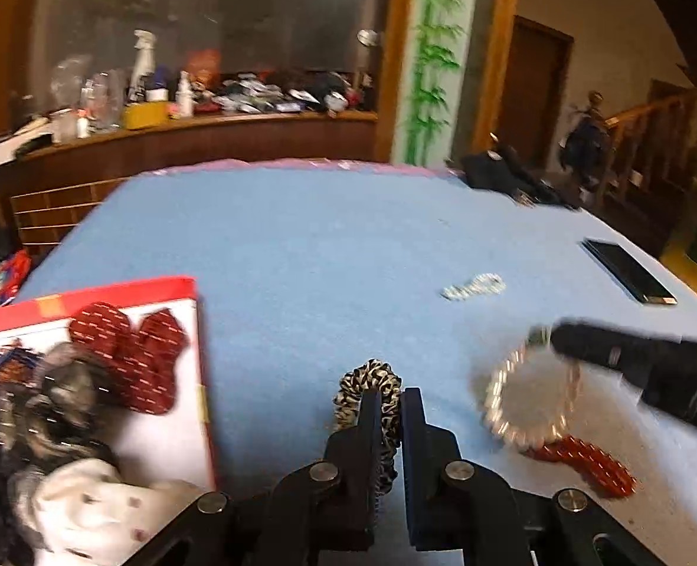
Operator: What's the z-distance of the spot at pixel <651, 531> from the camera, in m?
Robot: That's 0.119 m.
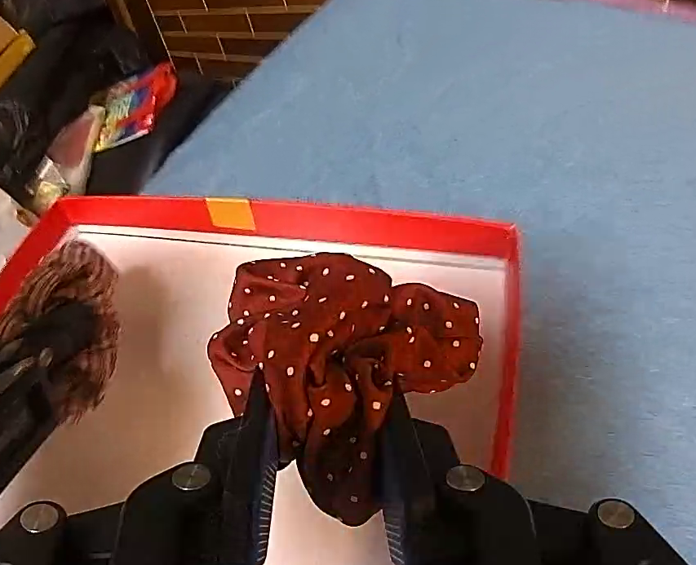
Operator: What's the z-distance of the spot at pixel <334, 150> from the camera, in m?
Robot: That's 0.310 m.
